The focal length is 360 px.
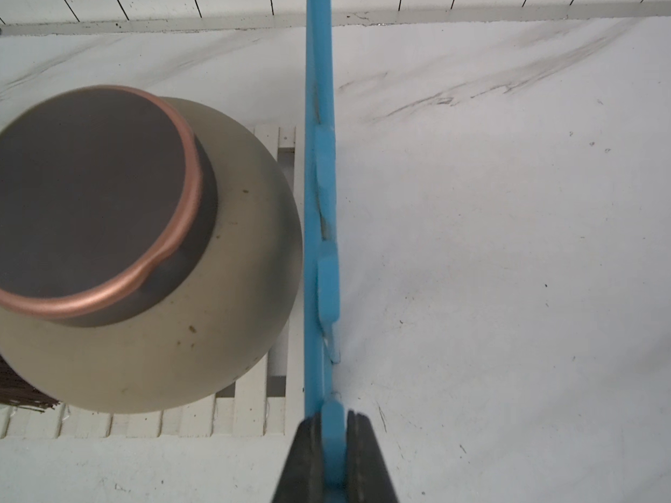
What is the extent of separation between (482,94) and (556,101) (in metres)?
0.07

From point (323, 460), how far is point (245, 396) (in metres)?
0.17

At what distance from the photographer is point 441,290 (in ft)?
0.86

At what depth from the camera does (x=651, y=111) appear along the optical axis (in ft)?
1.03

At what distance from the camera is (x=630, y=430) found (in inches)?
9.24

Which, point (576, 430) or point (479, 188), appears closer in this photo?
point (576, 430)

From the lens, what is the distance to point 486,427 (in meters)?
0.24

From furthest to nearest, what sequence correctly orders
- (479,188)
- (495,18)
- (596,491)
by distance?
(495,18), (479,188), (596,491)

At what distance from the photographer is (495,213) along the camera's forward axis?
0.28m

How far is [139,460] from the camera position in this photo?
23.0cm

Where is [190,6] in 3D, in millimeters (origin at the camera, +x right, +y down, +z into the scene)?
(-151, -239, 364)

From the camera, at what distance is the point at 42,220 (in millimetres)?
92

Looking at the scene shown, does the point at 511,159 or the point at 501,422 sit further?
the point at 511,159

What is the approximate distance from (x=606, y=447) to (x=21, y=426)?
1.208 feet

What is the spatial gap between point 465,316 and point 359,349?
0.08 m

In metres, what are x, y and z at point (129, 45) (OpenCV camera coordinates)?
(-0.196, -0.184, 0.336)

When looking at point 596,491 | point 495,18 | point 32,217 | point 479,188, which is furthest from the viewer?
point 495,18

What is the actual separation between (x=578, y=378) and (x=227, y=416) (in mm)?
232

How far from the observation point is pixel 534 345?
25.1 centimetres

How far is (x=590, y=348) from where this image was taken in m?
0.25

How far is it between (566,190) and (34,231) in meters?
0.33

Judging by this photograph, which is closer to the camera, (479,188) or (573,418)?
(573,418)

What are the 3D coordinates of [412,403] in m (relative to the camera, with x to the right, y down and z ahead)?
(0.050, 0.092, 0.240)
